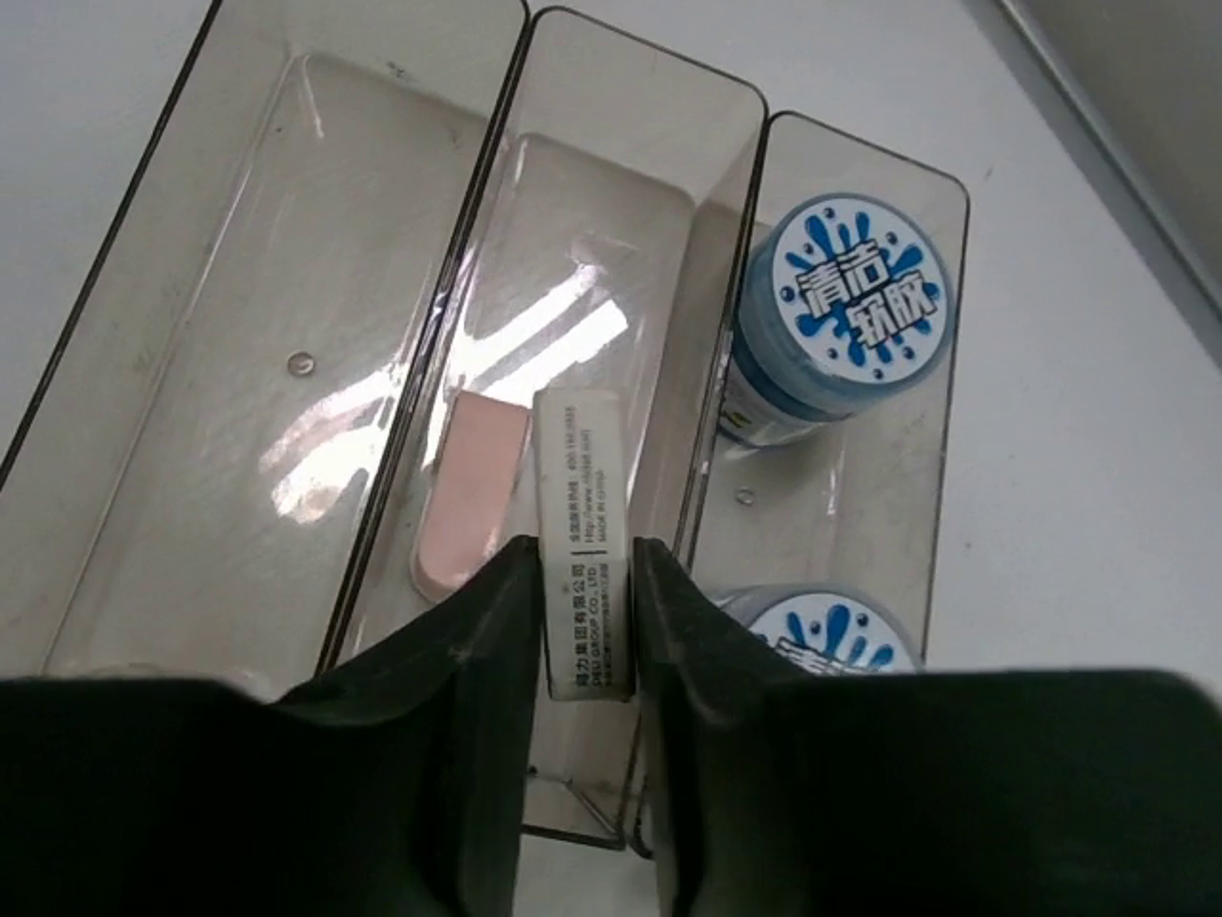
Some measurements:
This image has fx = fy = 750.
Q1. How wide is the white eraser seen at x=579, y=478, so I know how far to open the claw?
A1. ~1.6 cm.

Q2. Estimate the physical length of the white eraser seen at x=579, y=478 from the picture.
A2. ~5.7 cm.

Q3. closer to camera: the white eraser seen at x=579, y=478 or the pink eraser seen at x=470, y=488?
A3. The white eraser.

